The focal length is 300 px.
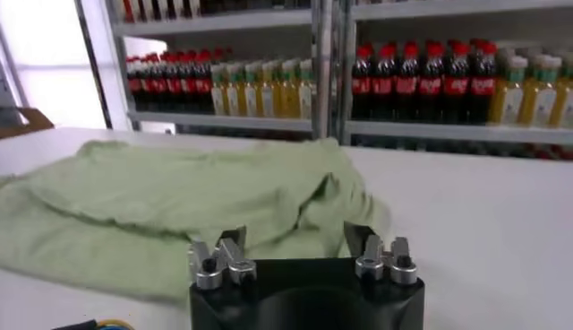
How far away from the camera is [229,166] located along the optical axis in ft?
1.69

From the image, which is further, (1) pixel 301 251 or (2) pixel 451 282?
(1) pixel 301 251

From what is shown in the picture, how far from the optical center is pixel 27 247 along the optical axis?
12.41 inches

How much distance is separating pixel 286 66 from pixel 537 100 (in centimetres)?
76.0

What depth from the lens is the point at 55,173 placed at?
514 millimetres

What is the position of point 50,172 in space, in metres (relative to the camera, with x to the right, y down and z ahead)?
(-0.422, 0.007, 0.519)

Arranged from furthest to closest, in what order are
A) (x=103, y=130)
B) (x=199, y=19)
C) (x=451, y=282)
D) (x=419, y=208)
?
(x=199, y=19)
(x=103, y=130)
(x=419, y=208)
(x=451, y=282)

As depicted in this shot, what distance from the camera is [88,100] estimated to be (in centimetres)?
230.1

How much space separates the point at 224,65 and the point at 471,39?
89.8 cm

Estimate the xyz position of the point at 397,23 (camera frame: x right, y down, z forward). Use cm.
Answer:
(40.9, -55.1, 112.6)

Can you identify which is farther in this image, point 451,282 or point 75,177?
point 75,177

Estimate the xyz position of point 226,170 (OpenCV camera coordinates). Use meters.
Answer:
(-0.106, 0.004, 0.495)

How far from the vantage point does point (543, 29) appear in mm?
1021

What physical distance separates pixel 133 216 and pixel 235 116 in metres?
0.84

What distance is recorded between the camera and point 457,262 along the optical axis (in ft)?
0.91

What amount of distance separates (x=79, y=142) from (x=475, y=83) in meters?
1.06

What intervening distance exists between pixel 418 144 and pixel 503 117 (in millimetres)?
290

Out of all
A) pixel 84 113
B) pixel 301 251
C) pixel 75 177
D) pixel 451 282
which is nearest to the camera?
pixel 451 282

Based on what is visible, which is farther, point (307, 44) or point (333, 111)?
point (307, 44)

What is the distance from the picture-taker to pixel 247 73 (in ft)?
3.60

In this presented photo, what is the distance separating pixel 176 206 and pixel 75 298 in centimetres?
15.2

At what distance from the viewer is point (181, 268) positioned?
0.925 feet

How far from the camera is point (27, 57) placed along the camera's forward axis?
2351 mm
